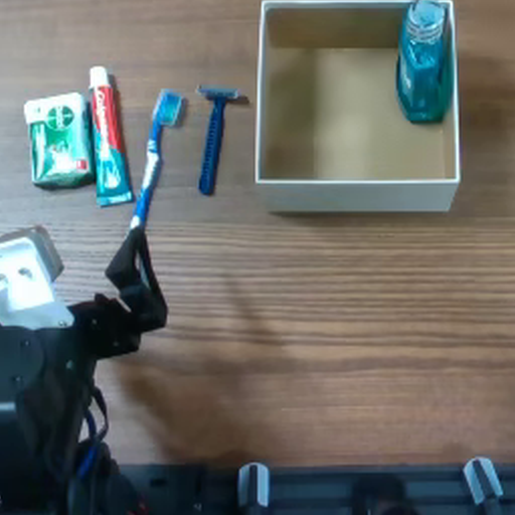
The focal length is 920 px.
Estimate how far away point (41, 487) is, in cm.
63.3
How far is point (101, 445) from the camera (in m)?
0.709
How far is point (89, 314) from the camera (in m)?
0.699
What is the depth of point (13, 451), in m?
0.597
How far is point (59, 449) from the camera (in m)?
0.637
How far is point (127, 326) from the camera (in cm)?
71.7
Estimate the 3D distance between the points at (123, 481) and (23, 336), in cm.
19.2
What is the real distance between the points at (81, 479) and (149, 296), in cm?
14.9
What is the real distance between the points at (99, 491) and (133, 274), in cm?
16.4
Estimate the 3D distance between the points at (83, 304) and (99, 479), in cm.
13.3
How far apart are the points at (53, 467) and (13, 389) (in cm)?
7.3
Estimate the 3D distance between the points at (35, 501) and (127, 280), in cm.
17.6
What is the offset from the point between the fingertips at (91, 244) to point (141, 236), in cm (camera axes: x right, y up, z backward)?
4.7, 0.8, 1.8
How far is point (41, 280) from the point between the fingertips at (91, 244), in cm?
5.3
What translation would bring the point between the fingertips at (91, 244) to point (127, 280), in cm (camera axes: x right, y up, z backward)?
5.0, -2.1, 8.1
